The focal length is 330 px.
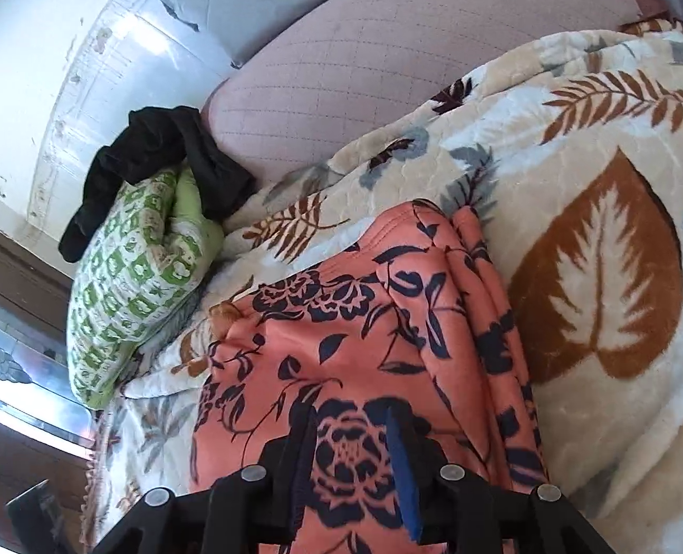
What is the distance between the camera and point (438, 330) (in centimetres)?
14.5

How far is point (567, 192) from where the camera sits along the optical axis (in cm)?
18.1

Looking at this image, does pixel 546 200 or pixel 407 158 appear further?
pixel 407 158

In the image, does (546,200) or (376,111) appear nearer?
(546,200)

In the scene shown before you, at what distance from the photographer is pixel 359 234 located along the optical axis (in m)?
0.273

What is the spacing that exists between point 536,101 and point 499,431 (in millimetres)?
290

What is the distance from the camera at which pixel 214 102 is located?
1.432 ft

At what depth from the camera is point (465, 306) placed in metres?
0.153

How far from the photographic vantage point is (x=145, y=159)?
1.466 ft

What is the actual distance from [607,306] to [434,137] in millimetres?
231

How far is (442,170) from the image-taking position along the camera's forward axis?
0.275 metres

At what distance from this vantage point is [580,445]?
108 millimetres

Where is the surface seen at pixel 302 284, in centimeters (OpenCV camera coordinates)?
(-3.2, 0.6, 27.3)

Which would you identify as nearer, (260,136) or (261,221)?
(260,136)

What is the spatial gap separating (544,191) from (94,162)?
698 mm

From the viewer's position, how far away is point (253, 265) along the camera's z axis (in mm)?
403

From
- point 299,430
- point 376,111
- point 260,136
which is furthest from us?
point 260,136

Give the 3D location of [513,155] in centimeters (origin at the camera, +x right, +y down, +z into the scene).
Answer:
(13.9, -10.5, 22.7)

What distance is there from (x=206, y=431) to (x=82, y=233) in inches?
18.73

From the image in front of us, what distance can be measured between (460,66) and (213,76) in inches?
20.55

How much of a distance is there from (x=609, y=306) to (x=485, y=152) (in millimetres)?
175

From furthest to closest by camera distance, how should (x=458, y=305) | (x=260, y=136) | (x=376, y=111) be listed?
1. (x=260, y=136)
2. (x=376, y=111)
3. (x=458, y=305)

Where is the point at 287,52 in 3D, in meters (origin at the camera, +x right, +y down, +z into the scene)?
(-0.071, -0.304, 0.353)
